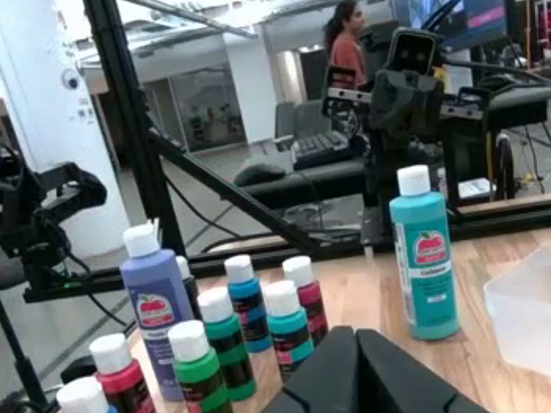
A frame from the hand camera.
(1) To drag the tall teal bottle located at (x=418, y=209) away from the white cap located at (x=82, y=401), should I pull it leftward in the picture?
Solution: no
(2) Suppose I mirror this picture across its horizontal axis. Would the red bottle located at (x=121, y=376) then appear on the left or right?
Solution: left
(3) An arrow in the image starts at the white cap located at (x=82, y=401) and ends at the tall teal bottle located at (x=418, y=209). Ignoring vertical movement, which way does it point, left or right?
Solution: right
